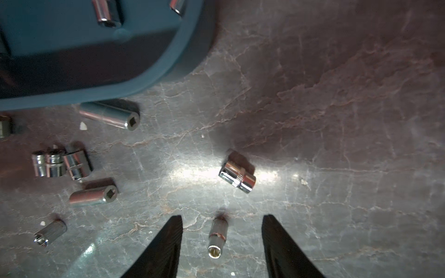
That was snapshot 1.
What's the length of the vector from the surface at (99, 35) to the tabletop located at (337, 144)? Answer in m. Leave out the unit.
0.213
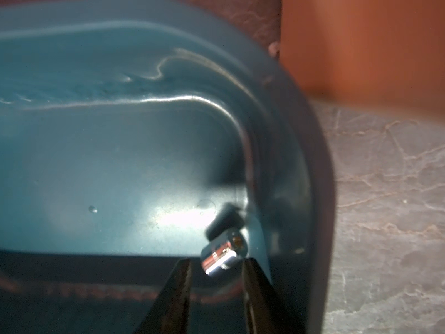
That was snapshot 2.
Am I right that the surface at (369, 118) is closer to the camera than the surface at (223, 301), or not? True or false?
True.
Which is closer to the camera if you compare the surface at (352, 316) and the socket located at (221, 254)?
socket located at (221, 254)
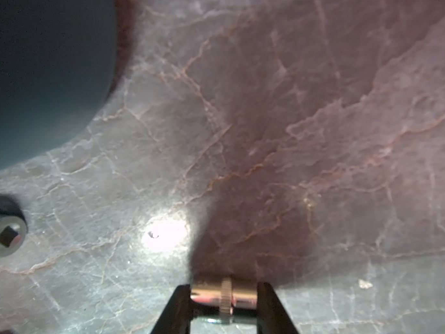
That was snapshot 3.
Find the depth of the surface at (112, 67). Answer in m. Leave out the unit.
0.073
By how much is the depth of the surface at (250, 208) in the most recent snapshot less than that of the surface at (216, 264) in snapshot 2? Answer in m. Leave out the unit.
0.028
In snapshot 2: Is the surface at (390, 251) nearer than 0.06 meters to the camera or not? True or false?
False.
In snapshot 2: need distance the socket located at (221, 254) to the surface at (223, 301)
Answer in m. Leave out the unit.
0.043
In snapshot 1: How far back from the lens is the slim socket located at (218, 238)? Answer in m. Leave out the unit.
0.138
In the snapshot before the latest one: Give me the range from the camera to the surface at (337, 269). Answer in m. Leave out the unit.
0.134
